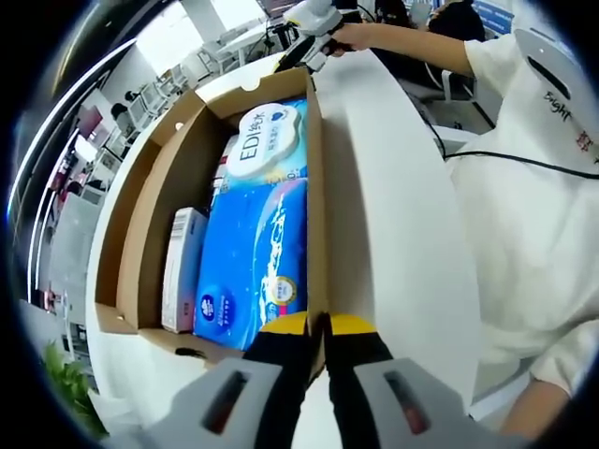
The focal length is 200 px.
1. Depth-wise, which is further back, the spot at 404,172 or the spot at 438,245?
spot at 404,172
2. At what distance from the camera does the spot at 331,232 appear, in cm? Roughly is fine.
20
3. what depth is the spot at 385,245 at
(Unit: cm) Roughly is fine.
18
